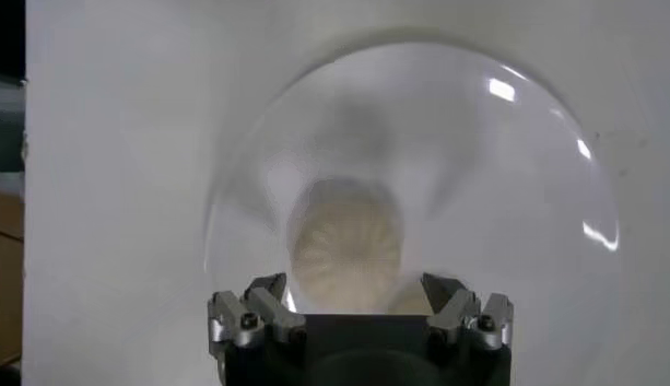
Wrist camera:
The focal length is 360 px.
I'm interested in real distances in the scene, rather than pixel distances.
The segment joining the spot at pixel (66, 348) and the spot at pixel (510, 171) has a length of 358 mm.
The camera depth at the spot at pixel (352, 18) is 274 mm.
The spot at pixel (448, 43) and the spot at pixel (352, 18) are 78 mm apart.
